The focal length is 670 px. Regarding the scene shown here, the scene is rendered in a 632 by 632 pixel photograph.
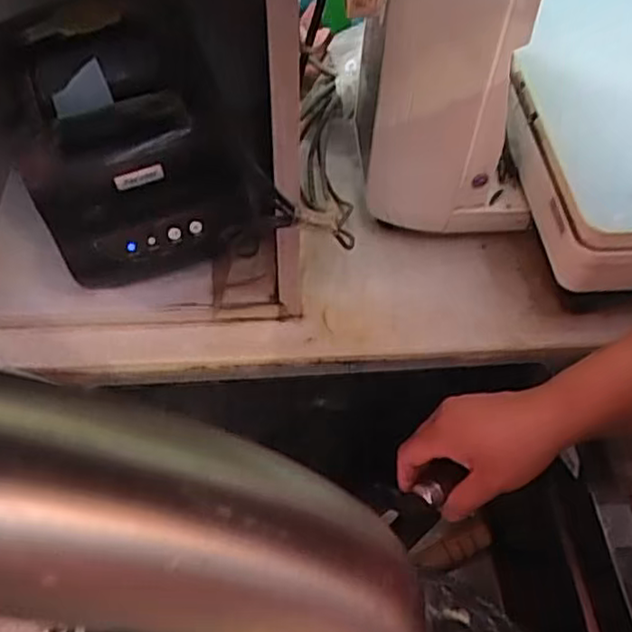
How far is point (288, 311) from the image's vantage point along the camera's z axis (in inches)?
21.74

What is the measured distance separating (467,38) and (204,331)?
28.7 centimetres

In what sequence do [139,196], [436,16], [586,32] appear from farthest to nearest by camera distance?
[586,32], [139,196], [436,16]

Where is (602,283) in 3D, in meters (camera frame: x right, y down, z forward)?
(0.206, -0.023, 0.480)

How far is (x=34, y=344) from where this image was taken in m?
0.534

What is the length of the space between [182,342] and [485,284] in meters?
0.255

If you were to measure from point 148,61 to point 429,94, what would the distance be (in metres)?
0.213

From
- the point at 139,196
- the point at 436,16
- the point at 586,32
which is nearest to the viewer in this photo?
the point at 436,16

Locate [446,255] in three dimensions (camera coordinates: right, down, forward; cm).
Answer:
(11.4, -5.3, 59.0)

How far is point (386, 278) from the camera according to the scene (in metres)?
0.571

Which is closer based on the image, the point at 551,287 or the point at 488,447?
the point at 488,447

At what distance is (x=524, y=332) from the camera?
0.533m

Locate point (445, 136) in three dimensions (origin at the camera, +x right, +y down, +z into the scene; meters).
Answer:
(0.094, -0.130, 0.493)

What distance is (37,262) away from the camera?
0.580m

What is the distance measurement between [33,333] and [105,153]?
0.165 m

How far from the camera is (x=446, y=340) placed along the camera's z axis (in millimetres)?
532

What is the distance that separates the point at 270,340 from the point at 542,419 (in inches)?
8.54

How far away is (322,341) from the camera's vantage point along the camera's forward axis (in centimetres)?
53.5

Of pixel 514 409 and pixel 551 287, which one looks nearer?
pixel 514 409

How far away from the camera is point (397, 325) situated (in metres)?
0.543

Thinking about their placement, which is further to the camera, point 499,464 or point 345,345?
point 345,345

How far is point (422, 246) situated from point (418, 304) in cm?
6.9

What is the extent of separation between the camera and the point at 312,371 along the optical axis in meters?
0.537
